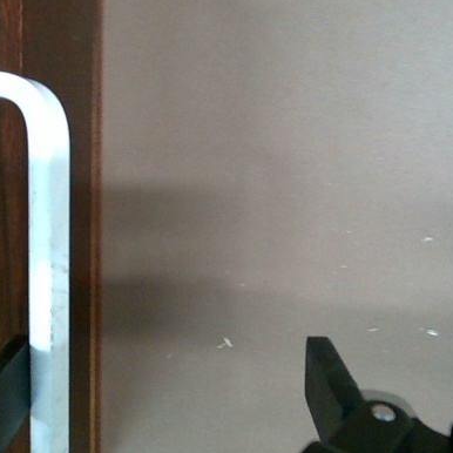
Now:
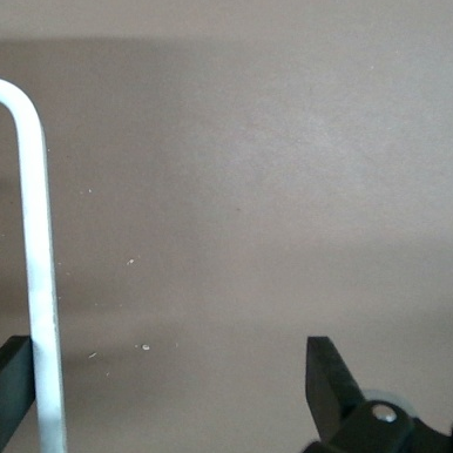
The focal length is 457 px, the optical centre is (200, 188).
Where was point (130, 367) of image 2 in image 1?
[412, 349]
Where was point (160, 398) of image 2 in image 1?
[441, 387]
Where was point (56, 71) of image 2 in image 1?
[367, 19]
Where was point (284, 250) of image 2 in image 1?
out of view
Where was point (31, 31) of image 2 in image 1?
out of view
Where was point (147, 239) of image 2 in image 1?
[450, 218]
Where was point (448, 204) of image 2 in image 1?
out of view
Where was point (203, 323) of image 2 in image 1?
out of view
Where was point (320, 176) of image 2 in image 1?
out of view
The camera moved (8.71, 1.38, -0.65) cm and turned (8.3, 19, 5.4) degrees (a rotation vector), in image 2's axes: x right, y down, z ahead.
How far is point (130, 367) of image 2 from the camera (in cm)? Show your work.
In image 1: (412, 349)
Lens distortion: small
With the camera's turn undone = (412, 349) rotated by (-8.3, -19, -5.4) degrees = (270, 395)
Disparity in x = 270 - 130 = 140 px
Pixels from centre = 270 - 200 = 70 px
Depth = (focal length · move right - pixels from centre · move ahead) / disparity = (457 · 8.71 - 70 · (-0.65)) / 140 = (3980.47 - (-45.5)) / 140 = 4025.97 / 140 = 28.8 cm
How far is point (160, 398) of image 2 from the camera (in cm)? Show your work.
In image 1: (441, 387)
Lens distortion: small
With the camera's turn undone = (441, 387) rotated by (-8.3, -19, -5.4) degrees = (299, 426)
Disparity in x = 299 - 160 = 139 px
Pixels from centre = 299 - 200 = 99 px
Depth = (focal length · move right - pixels from centre · move ahead) / disparity = (457 · 8.71 - 99 · (-0.65)) / 139 = (3980.47 - (-64.35)) / 139 = 4044.82 / 139 = 29.1 cm
